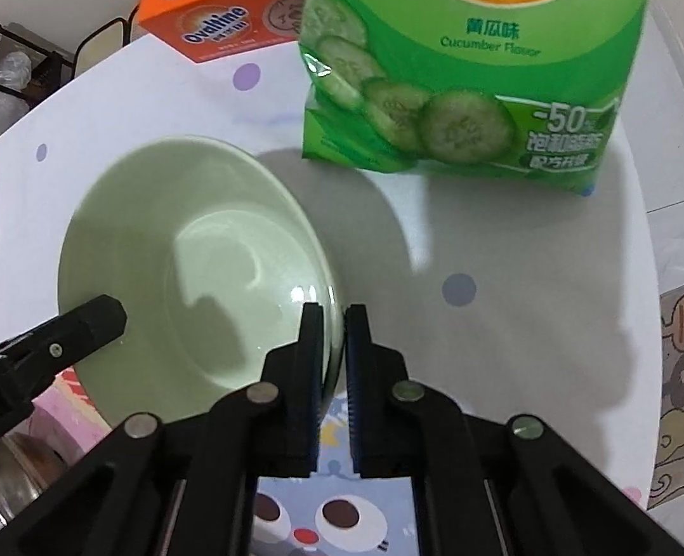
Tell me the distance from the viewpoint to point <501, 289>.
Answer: approximately 16.0 centimetres
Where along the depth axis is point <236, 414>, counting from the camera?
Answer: approximately 7.3 centimetres
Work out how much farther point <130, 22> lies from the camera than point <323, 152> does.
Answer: approximately 57.6 centimetres
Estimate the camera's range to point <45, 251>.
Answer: approximately 23.1 centimetres
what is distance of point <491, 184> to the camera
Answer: approximately 15.7 centimetres
